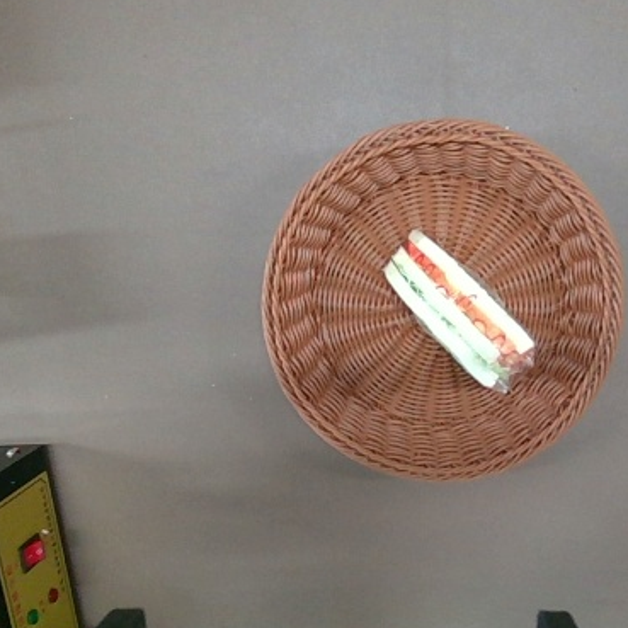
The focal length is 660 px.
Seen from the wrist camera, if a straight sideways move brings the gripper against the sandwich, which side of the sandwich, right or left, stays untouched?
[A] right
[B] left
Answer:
[A]
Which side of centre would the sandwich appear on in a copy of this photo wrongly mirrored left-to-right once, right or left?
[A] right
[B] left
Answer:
[B]
